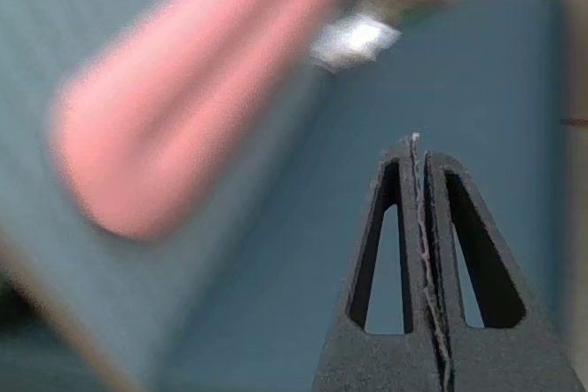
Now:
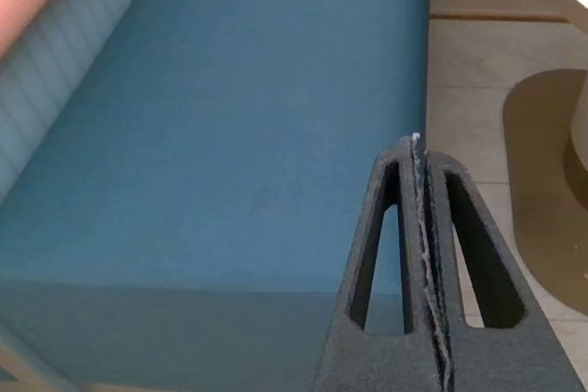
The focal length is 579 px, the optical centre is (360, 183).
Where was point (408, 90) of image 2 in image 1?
[548, 211]
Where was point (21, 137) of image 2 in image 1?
[206, 257]
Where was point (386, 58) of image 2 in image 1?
[525, 180]
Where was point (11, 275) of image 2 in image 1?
[195, 381]
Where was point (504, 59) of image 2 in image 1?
out of view
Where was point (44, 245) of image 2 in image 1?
[223, 355]
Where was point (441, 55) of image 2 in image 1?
[582, 163]
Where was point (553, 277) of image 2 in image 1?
out of view
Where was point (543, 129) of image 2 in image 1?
out of view
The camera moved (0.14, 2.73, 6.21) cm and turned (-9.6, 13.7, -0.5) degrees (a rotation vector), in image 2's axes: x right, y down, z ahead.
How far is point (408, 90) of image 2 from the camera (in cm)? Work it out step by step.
Same point in image 1: (548, 211)
Lens distortion: small
With the camera's turn undone = (548, 211) rotated by (9.6, -13.7, 0.5) degrees = (404, 115)
Shift in y = 115 - 90 = 25 px
Pixels from centre = 115 - 183 = -68 px
Depth = (focal length * move down - pixels from centre * move ahead) / shift = (579 * 2.73 - (-68) * 6.21) / 25 = (1580.67 - (-422.28)) / 25 = 2002.95 / 25 = 80.1 cm
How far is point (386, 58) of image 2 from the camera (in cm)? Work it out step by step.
Same point in image 1: (525, 180)
Lens distortion: small
With the camera's turn undone = (525, 180) rotated by (9.6, -13.7, 0.5) degrees = (384, 84)
Shift in y = 84 - 58 = 26 px
Pixels from centre = 84 - 183 = -99 px
Depth = (focal length * move down - pixels from centre * move ahead) / shift = (579 * 2.73 - (-99) * 6.21) / 26 = (1580.67 - (-614.79)) / 26 = 2195.46 / 26 = 84.4 cm
